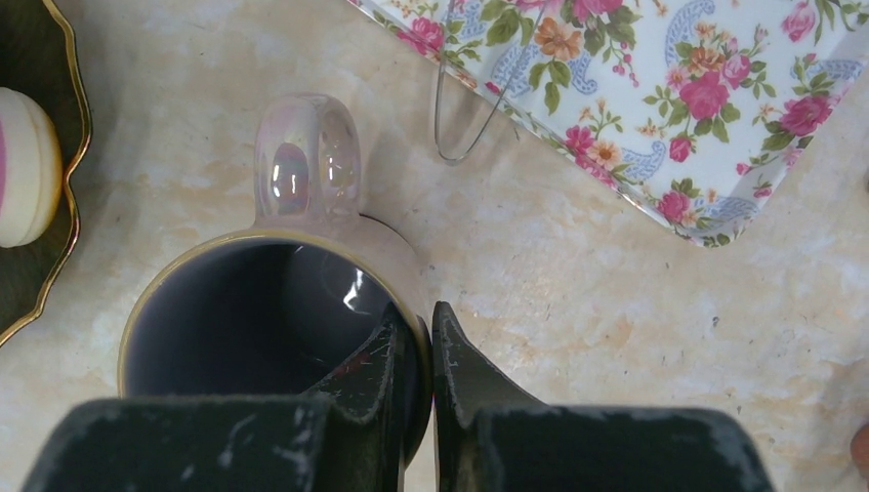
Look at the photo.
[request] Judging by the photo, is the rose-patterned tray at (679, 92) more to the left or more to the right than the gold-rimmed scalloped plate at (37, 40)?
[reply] Right
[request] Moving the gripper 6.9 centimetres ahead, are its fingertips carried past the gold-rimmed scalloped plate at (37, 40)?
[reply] No
